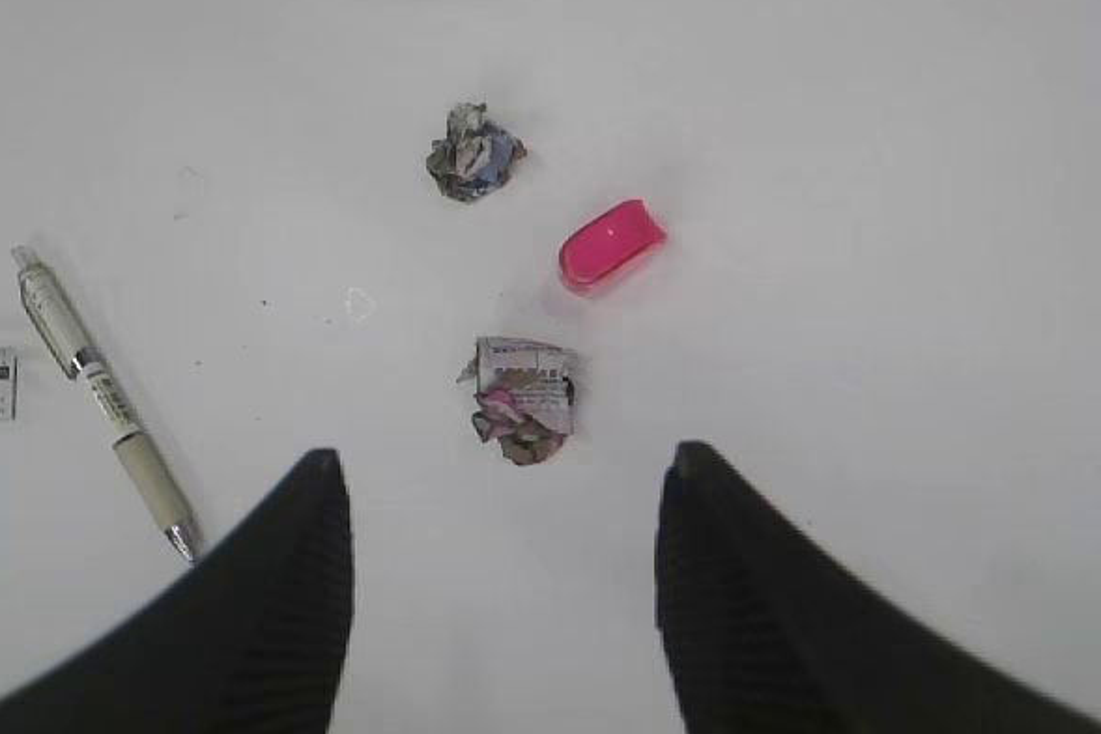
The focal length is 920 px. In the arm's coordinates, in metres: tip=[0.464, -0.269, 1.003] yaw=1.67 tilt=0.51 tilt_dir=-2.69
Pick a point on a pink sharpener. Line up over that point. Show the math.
Pink sharpener: at (610, 241)
Going straight down, the gripper lands at: (601, 375)
Gap right in the picture ≈ 0.006 m
Gap up in the picture ≈ 0.047 m
Picture right, in the arm's axes = (cos(yaw), sin(yaw)) = (cos(1.67), sin(1.67)) = (-0.099, 0.995)
Picture up, in the arm's axes = (-sin(yaw), cos(yaw)) = (-0.995, -0.099)
Move = gap right × picture right + gap up × picture up = 0.006 × (-0.099, 0.995) + 0.047 × (-0.995, -0.099) = (-0.047, 0.001) m
Target = tip + move = (0.464, -0.269) + (-0.047, 0.001) = (0.417, -0.268) m
Distance to move = √((-0.047)² + 0.001²) = 0.047 m
Lined up before moving (within 0.02 m)? 0.047 ≥ 0.02, so no
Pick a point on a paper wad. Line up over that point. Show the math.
Paper wad: at (522, 396)
Going straight down, the gripper lands at: (601, 375)
Gap right in the picture ≈ -0.026 m
Gap up in the picture ≈ -0.005 m
Picture right, in the arm's axes = (cos(yaw), sin(yaw)) = (cos(1.67), sin(1.67)) = (-0.099, 0.995)
Picture up, in the arm's axes = (-sin(yaw), cos(yaw)) = (-0.995, -0.099)
Move = gap right × picture right + gap up × picture up = -0.026 × (-0.099, 0.995) + (-0.005) × (-0.995, -0.099) = (0.008, -0.025) m
Target = tip + move = (0.464, -0.269) + (0.008, -0.025) = (0.472, -0.294) m
Distance to move = √(0.008² + (-0.025)²) = 0.026 m
Lined up before moving (within 0.02 m)? 0.026 ≥ 0.02, so no
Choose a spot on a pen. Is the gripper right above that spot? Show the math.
Pen: at (101, 400)
Going straight down, the gripper lands at: (601, 375)
Gap right in the picture ≈ -0.195 m
Gap up in the picture ≈ -0.009 m
Picture right, in the arm's axes = (cos(yaw), sin(yaw)) = (cos(1.67), sin(1.67)) = (-0.099, 0.995)
Picture up, in the arm's axes = (-sin(yaw), cos(yaw)) = (-0.995, -0.099)
Move = gap right × picture right + gap up × picture up = -0.195 × (-0.099, 0.995) + (-0.009) × (-0.995, -0.099) = (0.028, -0.193) m
Target = tip + move = (0.464, -0.269) + (0.028, -0.193) = (0.492, -0.462) m
Distance to move = √(0.028² + (-0.193)²) = 0.195 m
Lined up (within 0.02 m)? 0.195 ≥ 0.02, so no
